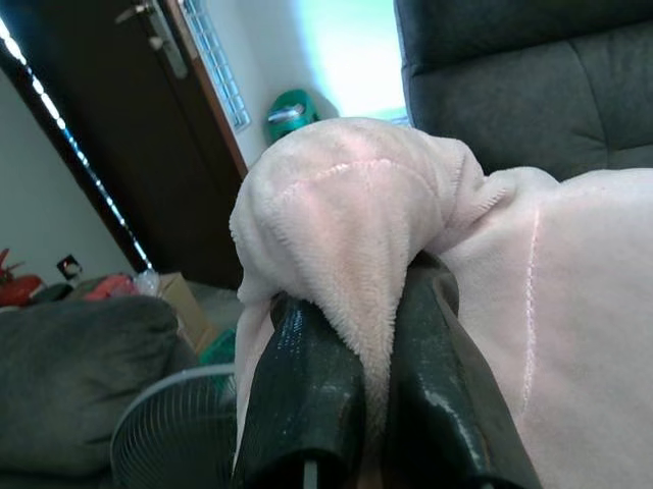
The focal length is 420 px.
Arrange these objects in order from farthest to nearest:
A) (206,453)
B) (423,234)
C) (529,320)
(206,453) → (529,320) → (423,234)

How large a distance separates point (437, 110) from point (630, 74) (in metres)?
0.295

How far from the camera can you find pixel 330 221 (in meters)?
0.063

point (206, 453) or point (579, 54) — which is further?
point (579, 54)

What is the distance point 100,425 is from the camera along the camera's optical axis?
0.535m

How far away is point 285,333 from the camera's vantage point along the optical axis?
6.2cm

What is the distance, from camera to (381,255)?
64mm

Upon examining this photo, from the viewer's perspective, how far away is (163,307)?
27.05 inches

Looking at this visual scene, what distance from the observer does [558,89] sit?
675 millimetres

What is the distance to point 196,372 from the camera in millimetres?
465

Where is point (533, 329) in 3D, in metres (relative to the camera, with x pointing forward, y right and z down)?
(0.099, 0.049, 0.022)

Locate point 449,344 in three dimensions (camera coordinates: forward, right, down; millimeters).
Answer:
(57, 17, 15)

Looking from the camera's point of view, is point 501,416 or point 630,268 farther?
point 630,268

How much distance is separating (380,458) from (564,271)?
6.7 centimetres

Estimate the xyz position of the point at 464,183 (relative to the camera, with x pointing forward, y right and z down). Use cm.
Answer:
(10.5, 3.4, -1.4)

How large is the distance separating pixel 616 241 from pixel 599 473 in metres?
0.051

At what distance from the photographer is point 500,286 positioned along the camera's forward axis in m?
0.104

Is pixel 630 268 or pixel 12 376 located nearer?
pixel 630 268

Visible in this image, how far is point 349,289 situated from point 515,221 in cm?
6.7

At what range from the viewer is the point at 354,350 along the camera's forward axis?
0.193 feet

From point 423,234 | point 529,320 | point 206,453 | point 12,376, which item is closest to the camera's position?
point 423,234

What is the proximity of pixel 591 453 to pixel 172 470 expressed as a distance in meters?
0.517

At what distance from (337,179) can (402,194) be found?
12 mm
